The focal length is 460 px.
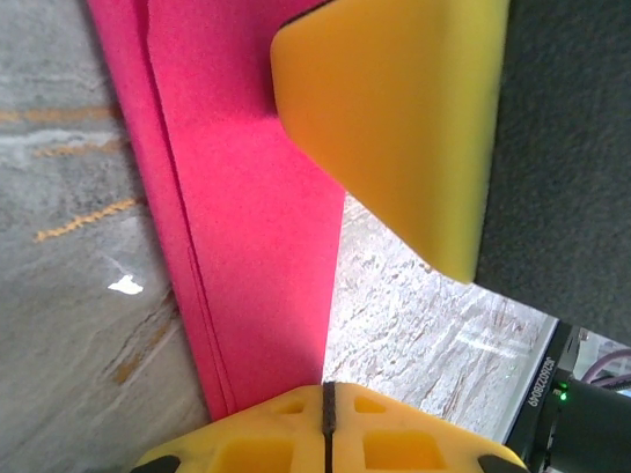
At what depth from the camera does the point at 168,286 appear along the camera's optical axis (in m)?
0.07

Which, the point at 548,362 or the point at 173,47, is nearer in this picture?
the point at 173,47

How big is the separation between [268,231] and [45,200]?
34 millimetres

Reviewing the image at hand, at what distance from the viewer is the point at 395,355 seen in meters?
0.13

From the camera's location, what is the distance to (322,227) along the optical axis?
0.289 ft

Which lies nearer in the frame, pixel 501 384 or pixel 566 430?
pixel 501 384

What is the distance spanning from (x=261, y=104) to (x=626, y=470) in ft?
1.03

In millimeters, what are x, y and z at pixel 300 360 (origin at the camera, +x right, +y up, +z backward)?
(-3, -25, -90)

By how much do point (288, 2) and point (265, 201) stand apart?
0.03m

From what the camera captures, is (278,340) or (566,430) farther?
(566,430)

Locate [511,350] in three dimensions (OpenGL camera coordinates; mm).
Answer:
(103, -61, -237)

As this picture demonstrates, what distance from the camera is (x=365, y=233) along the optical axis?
0.341ft

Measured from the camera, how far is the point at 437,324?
0.485 feet

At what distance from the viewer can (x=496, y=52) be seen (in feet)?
0.13

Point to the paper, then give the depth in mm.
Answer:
[252, 192], 72 mm

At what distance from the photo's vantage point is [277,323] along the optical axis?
83 millimetres

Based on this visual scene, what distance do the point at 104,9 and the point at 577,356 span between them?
16.80 inches

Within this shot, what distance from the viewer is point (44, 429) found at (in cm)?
5.5
